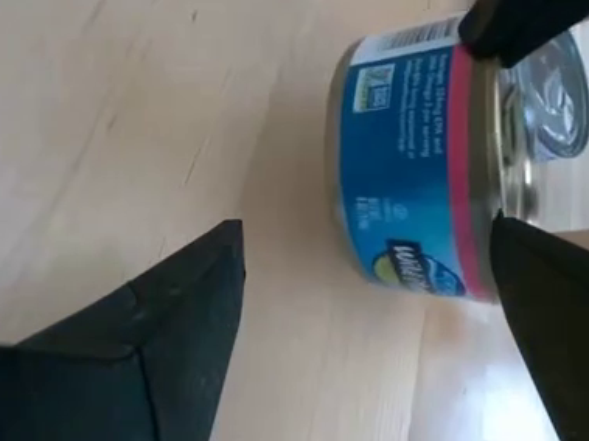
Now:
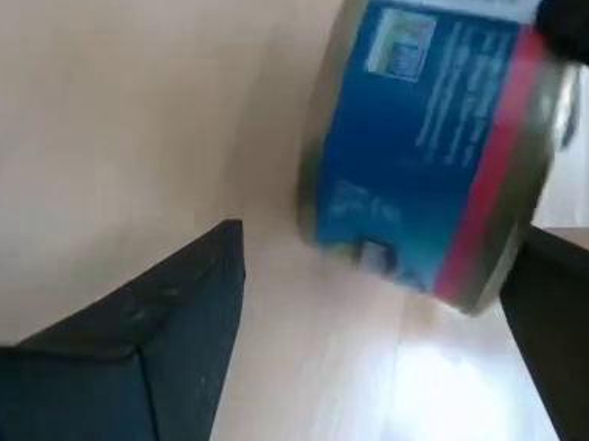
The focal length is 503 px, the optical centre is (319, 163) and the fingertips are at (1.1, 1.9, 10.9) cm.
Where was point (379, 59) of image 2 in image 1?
[361, 102]
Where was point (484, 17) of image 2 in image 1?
[426, 51]
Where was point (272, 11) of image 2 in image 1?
[276, 57]
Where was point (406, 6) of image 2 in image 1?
[373, 63]
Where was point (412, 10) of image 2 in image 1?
[377, 64]
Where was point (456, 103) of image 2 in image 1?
[419, 111]
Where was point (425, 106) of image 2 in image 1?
[398, 120]
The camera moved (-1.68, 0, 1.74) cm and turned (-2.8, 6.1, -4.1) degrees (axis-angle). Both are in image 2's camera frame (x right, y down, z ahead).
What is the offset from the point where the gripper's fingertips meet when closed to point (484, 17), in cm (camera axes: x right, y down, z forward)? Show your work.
Same point in image 1: (426, 51)
Lens distortion: small
With the camera's turn undone = (426, 51) rotated by (2.8, -6.1, 4.1) degrees = (381, 33)
Parallax in x = 381 − 484 = -103 px
Pixels from centre = 381 − 319 = 62 px
Depth = (focal length × move right − pixels from centre × move ahead) ÷ parallax = (503 × (-1.68) − 62 × 1.74) ÷ (-103) = (-845.04 − 107.88) ÷ (-103) = -952.92 ÷ (-103) = 9.3 cm
Right of the camera = (x − centre x) × depth ÷ focal length = (484 − 319) × 9.3 ÷ 503 = 3.1 cm
Down from the camera = (y − centre y) × depth ÷ focal length = (17 − 163) × 9.3 ÷ 503 = -2.7 cm
Offset = (right, down, depth) − fingertips = (3.1, -2.7, 9.3) − (1.1, 1.9, 10.9) = (2.0, -4.6, -1.6) cm
Between the fingers? no
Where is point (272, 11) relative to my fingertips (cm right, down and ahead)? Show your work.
Same point in image 1: (276, 57)
Lens distortion: small
With the camera's turn undone = (276, 57) rotated by (2.8, -6.1, 4.1) degrees = (229, 24)
Parallax in x = 229 − 272 = -43 px
Pixels from centre = 229 − 319 = -90 px
Depth = (focal length × move right − pixels from centre × move ahead) ÷ parallax = (503 × (-1.68) − (-90) × 1.74) ÷ (-43) = (-845.04 − (-156.6)) ÷ (-43) = -688.44 ÷ (-43) = 16.0 cm
Right of the camera = (x − centre x) × depth ÷ focal length = (272 − 319) × 16.0 ÷ 503 = -1.5 cm
Down from the camera = (y − centre y) × depth ÷ focal length = (11 − 163) × 16.0 ÷ 503 = -4.8 cm
Offset = (right, down, depth) − fingertips = (-1.5, -4.8, 16.0) − (1.1, 1.9, 10.9) = (-2.6, -6.7, 5.1) cm
Between the fingers? no
